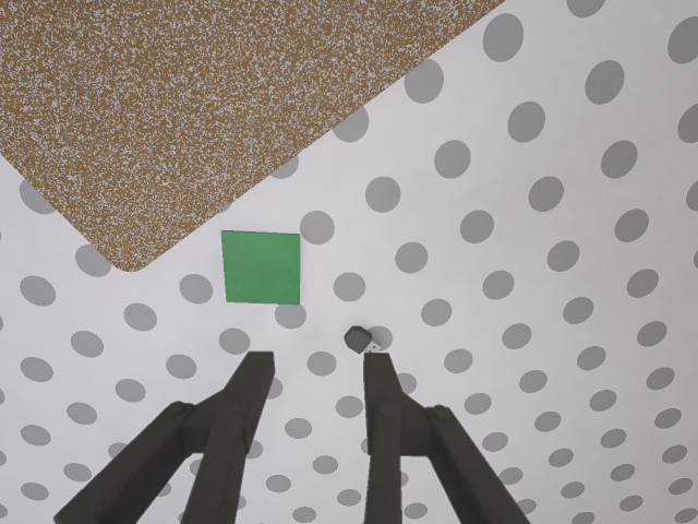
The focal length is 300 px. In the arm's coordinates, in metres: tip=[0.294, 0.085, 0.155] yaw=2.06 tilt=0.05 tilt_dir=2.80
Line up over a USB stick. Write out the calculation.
USB stick: pixel (361, 341)
Spot straight below the gripper: (328, 260)
Offset right in the image ≈ 0.026 m
Offset up in the image ≈ -0.064 m
Image right, in the arm's axes = (cos(yaw), sin(yaw)) = (cos(2.06), sin(2.06)) = (-0.470, 0.883)
Image up, in the arm's axes = (-sin(yaw), cos(yaw)) = (-0.883, -0.470)
Move = offset right × image right + offset up × image up = 0.026 × (-0.470, 0.883) + (-0.064) × (-0.883, -0.470) = (0.044, 0.053) m
Target = tip + move = (0.294, 0.085) + (0.044, 0.053) = (0.338, 0.138) m
Length of the move = √(0.044² + 0.053²) = 0.069 m
Lined up before moving (within 0.02 m)? 0.069 ≥ 0.02, so no
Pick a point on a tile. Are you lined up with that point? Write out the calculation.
Tile: pixel (261, 266)
Spot straight below the gripper: (328, 260)
Offset right in the image ≈ -0.050 m
Offset up in the image ≈ -0.004 m
Image right, in the arm's axes = (cos(yaw), sin(yaw)) = (cos(2.06), sin(2.06)) = (-0.470, 0.883)
Image up, in the arm's axes = (-sin(yaw), cos(yaw)) = (-0.883, -0.470)
Move = offset right × image right + offset up × image up = -0.050 × (-0.470, 0.883) + (-0.004) × (-0.883, -0.470) = (0.027, -0.042) m
Target = tip + move = (0.294, 0.085) + (0.027, -0.042) = (0.321, 0.043) m
Length of the move = √(0.027² + (-0.042)²) = 0.050 m
Lined up (within 0.02 m)? 0.050 ≥ 0.02, so no
